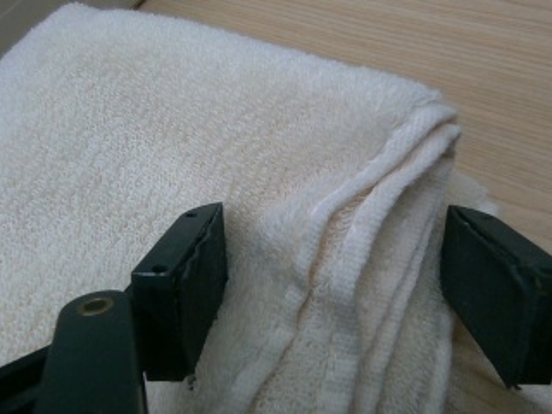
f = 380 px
Query: Given 7 inches, is pixel (332, 166) nearer the camera than that?
Result: yep
Query: What distance separates pixel (199, 112) from the camera, in inches?
Result: 4.2
Query: Of pixel (373, 152) and pixel (154, 119), which is a longer way from the camera?
Result: pixel (154, 119)
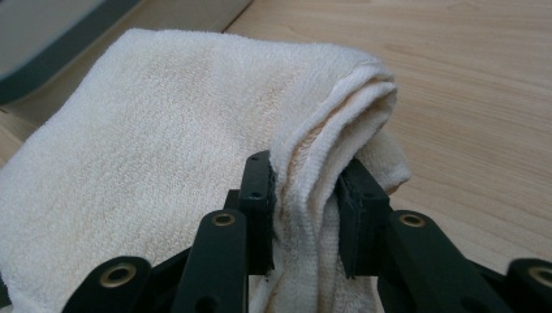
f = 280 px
Query: Given 2 inches, is pixel (276, 112) nearer the camera than that?
Result: nope
Query: What distance separates pixel (34, 243) from the camera, in inches?
Result: 3.7
Query: Of pixel (499, 28) and pixel (370, 262), which is a longer way from the camera?
Result: pixel (499, 28)
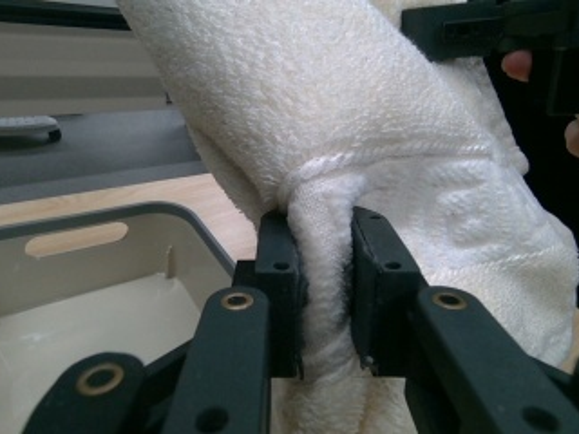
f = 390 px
Query: Given 5 inches, is pixel (572, 42) nearer the camera than that?
Result: nope
Query: What distance separates pixel (40, 179) from the camera, in inches?
Result: 58.0
Query: Of pixel (47, 302) and pixel (493, 174), which is a longer way from the camera?
Result: pixel (47, 302)
